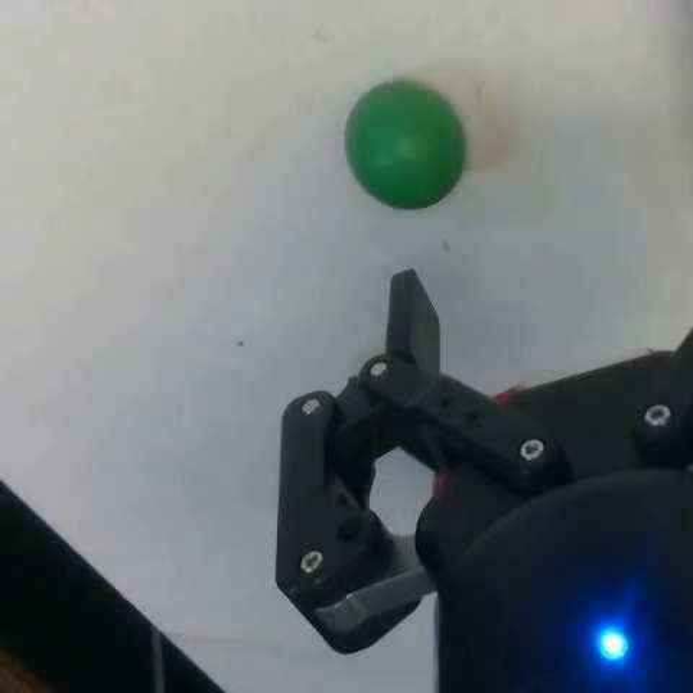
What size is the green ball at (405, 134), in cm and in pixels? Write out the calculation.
True size ≈ 4.2 cm
Opposite edges: (405, 81), (405, 208)
Size in pixels = 208 - 81 = 127 px
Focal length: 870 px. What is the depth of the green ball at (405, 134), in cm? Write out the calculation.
Depth = focal length × true size / size in pixels = 870 × 4.2 / 127 = 28.8 cm
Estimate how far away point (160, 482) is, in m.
0.481
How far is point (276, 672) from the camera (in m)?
0.611
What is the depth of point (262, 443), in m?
0.454
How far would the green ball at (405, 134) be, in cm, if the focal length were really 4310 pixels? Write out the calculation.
Depth = focal length × true size / size in pixels = 4310 × 4.2 / 127 = 142.5 cm
